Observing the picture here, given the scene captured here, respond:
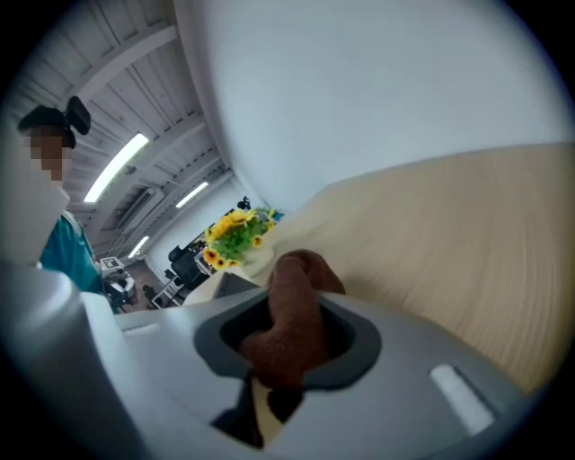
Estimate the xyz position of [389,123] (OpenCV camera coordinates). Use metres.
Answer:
(0.290, -0.291, 0.277)

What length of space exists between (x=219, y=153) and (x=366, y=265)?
4.44m

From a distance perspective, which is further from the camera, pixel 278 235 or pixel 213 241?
pixel 278 235

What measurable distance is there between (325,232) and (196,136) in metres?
3.73

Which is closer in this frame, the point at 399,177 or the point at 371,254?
the point at 371,254

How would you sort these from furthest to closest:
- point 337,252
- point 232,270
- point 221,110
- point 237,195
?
point 237,195 → point 221,110 → point 232,270 → point 337,252

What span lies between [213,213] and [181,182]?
1367 millimetres

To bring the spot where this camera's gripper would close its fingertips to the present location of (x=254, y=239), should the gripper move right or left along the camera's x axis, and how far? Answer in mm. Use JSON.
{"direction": "left", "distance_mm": 68}

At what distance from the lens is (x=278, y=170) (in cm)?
123.4

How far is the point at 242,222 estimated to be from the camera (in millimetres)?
320

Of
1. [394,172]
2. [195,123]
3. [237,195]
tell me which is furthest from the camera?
[237,195]

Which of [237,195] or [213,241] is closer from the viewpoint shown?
[213,241]

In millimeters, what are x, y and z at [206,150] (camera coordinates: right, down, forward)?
(-2369, -2179, 3302)

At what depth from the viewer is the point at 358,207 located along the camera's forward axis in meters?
0.30

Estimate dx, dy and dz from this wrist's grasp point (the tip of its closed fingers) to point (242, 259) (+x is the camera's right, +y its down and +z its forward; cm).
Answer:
(-9.9, 2.6, 19.5)

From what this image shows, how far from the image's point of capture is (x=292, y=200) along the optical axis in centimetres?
151.2

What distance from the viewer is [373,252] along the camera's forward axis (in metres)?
0.17

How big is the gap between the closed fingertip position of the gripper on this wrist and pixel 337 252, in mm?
146

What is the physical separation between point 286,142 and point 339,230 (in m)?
0.78

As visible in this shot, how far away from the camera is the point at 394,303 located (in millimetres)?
96

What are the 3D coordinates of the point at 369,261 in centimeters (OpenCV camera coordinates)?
(10.7, 4.8, 15.9)

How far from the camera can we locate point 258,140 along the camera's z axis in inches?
44.52

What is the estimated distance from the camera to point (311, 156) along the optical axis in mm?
715

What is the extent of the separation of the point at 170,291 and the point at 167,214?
2645 millimetres

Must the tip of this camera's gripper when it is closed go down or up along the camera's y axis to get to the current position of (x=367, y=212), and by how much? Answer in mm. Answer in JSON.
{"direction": "up", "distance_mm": 80}

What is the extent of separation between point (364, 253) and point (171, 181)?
4796 mm

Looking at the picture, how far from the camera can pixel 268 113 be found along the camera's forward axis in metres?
0.72
